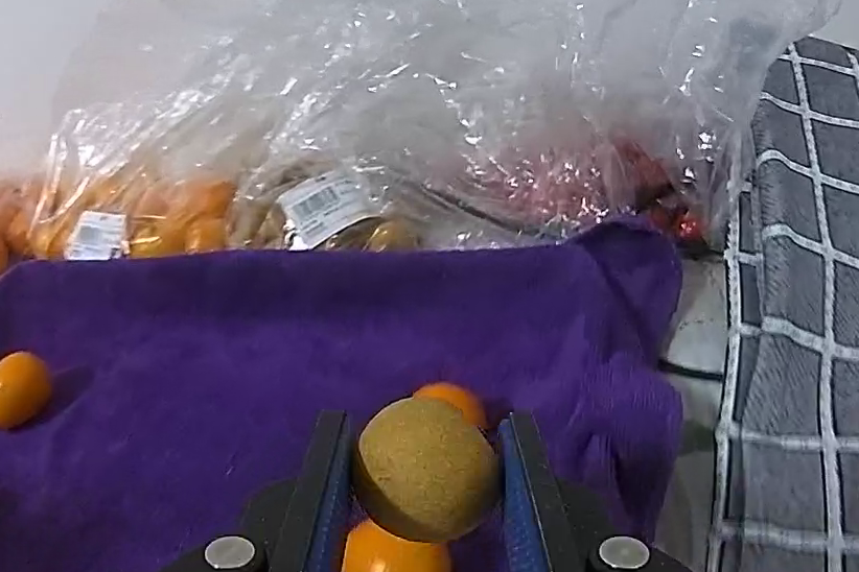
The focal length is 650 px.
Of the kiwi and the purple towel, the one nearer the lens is the kiwi.
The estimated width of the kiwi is 2.6 cm.
